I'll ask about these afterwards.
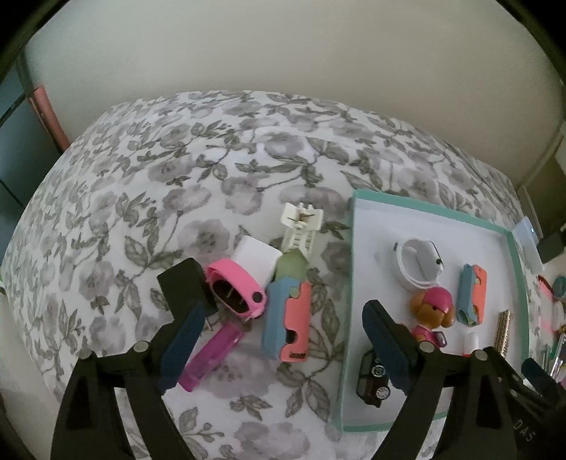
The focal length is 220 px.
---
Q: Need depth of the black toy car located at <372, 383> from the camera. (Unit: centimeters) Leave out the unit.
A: 13
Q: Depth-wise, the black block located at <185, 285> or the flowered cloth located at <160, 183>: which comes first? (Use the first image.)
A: black block
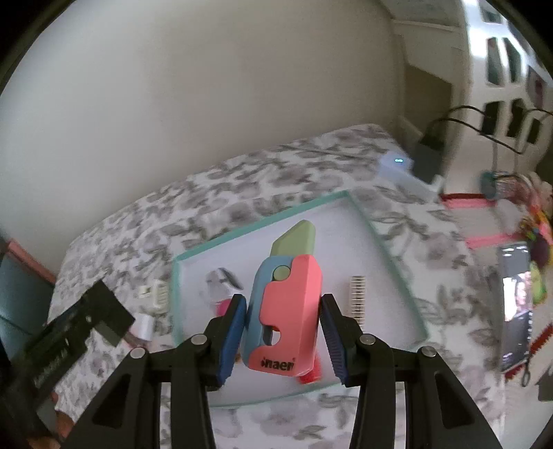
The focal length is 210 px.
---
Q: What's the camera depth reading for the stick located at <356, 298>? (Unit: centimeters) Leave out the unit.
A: 22
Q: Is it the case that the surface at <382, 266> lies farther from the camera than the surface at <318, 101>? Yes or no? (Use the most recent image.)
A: No
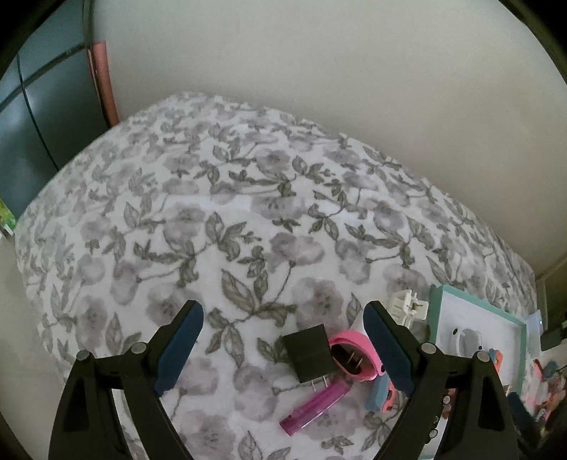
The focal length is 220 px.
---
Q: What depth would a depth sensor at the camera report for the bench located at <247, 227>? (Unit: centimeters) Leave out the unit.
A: 29
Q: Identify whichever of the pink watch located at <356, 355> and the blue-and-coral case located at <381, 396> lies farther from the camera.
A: pink watch
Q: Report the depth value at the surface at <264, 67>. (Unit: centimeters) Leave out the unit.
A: 46
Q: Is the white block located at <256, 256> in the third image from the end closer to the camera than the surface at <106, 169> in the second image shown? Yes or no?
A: Yes
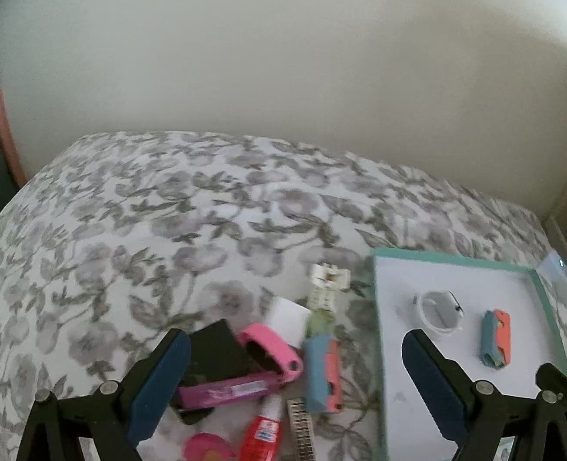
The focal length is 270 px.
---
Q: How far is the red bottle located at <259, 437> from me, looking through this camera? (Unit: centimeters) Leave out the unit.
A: 16
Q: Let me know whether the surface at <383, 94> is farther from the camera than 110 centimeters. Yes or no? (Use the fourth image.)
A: No
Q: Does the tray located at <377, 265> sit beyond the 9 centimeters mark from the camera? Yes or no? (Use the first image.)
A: Yes
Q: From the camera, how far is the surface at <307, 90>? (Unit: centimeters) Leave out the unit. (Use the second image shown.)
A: 40
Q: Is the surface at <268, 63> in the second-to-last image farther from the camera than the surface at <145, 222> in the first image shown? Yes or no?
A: Yes
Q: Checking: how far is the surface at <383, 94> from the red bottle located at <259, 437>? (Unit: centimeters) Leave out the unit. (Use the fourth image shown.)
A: 56
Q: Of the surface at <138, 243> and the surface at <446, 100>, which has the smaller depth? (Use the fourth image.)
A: surface at <138, 243>
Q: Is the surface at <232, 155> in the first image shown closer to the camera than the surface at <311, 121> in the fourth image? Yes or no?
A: Yes
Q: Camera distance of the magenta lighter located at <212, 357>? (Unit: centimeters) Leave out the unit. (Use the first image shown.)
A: 16
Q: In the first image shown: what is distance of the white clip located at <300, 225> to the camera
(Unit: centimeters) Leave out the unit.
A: 19
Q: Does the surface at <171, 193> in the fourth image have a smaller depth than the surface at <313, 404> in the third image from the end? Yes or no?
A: No
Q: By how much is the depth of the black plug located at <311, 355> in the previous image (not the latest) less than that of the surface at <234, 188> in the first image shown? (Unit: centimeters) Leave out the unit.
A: 8
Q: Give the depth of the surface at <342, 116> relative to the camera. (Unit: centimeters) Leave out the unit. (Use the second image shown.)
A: 45
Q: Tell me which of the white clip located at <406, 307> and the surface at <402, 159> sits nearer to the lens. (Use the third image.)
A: white clip located at <406, 307>
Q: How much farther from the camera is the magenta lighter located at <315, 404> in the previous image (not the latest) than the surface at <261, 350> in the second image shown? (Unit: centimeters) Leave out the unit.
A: 7
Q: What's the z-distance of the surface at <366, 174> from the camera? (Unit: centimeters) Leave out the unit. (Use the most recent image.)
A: 46
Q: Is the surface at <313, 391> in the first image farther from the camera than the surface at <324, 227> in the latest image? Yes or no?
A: No
